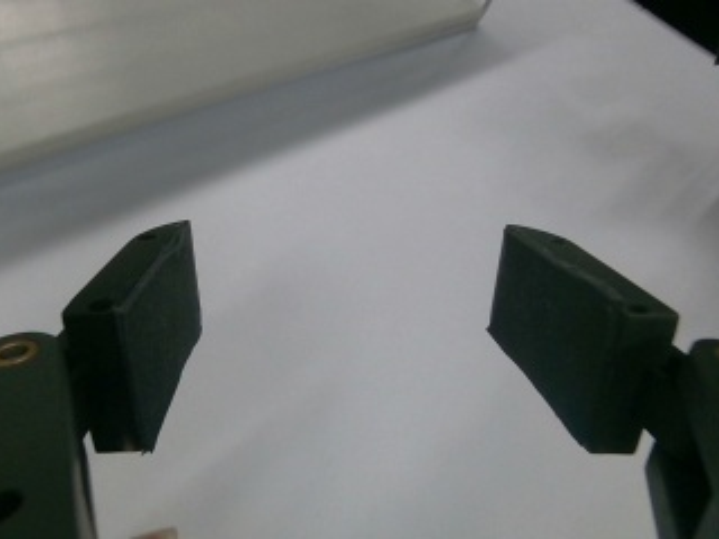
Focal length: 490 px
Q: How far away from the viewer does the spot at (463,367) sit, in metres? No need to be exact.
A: I'd say 0.22 m.
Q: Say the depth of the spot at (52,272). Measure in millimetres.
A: 184 mm, roughly.
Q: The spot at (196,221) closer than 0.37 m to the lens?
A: Yes.
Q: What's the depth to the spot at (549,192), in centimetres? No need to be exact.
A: I'd say 31 cm.
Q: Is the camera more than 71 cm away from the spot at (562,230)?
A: No.
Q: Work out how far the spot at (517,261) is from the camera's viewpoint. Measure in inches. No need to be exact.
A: Its depth is about 4 in.
